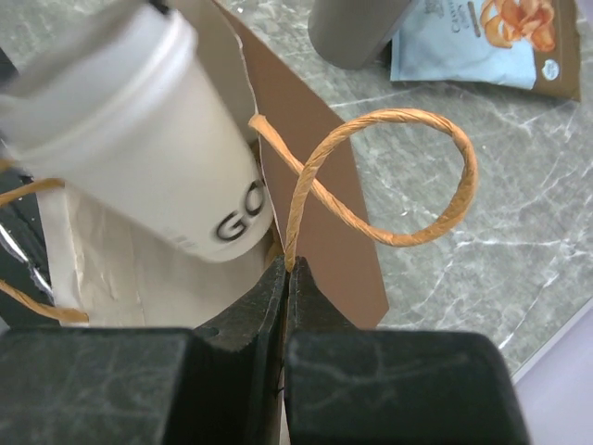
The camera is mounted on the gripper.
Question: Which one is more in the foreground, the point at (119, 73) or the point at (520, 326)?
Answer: The point at (119, 73) sits closer.

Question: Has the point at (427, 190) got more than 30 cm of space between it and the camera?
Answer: Yes.

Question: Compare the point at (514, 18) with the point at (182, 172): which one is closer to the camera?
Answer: That's the point at (182, 172).

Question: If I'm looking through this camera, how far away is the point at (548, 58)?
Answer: 48.0 cm or so.

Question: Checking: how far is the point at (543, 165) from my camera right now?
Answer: Maybe 51.4 cm.

